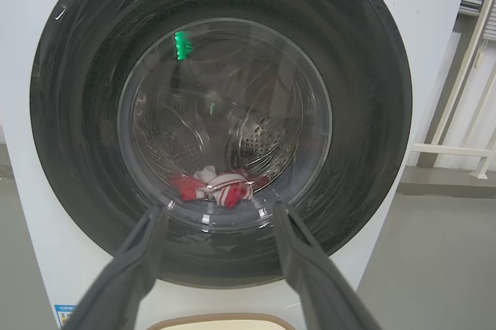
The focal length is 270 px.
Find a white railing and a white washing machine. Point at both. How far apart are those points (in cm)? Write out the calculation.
White railing: pixel (491, 151), depth ≈ 115.0 cm
White washing machine: pixel (182, 76), depth ≈ 35.6 cm
Difference in the image plane ≈ 122.6 cm
Depth difference = 115.0 - 35.6 = 79.4 cm
Distance = √(difference in the image plane² + depth difference²) = √(122.6² + 79.4²) = 146.1 cm
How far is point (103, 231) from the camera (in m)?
0.36
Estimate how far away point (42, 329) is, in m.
0.52
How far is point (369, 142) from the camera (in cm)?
34.2
